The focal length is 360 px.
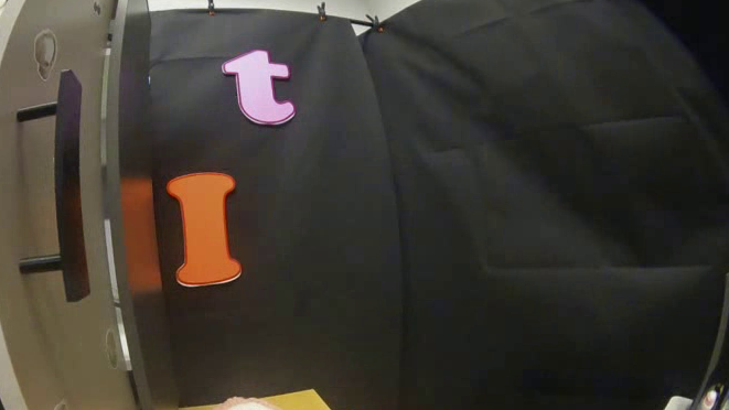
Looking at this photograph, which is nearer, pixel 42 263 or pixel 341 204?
pixel 42 263

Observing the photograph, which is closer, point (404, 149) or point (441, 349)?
point (441, 349)

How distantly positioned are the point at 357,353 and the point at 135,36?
98.4 cm

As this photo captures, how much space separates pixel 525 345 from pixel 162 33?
1.356 meters

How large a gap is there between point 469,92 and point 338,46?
458 mm

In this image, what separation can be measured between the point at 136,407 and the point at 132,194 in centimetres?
31.6

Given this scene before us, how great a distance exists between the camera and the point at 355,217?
3.170 ft

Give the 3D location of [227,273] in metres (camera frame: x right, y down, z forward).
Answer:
(-0.330, 0.187, 0.788)

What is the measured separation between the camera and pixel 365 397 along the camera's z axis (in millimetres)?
896

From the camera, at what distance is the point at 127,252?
1.021 ft

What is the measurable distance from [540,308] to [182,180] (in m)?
0.914

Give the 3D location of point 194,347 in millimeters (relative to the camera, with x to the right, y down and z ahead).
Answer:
(-404, 394, 716)

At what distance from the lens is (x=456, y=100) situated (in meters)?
0.929

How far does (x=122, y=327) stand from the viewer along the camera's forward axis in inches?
11.53

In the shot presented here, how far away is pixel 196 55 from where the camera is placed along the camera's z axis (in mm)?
866

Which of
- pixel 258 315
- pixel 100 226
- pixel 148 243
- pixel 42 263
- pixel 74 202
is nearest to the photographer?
pixel 42 263

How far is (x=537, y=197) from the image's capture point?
757 mm

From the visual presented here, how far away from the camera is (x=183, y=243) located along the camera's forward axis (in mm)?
752

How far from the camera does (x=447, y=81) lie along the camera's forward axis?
0.948 m

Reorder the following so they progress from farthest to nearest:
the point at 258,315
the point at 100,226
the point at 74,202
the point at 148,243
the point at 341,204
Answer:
the point at 341,204 > the point at 258,315 > the point at 148,243 > the point at 100,226 > the point at 74,202

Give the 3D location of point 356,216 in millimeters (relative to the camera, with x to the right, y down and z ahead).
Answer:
(-21, 36, 968)

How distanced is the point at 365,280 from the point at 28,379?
88.5cm

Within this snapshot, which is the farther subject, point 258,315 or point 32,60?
point 258,315
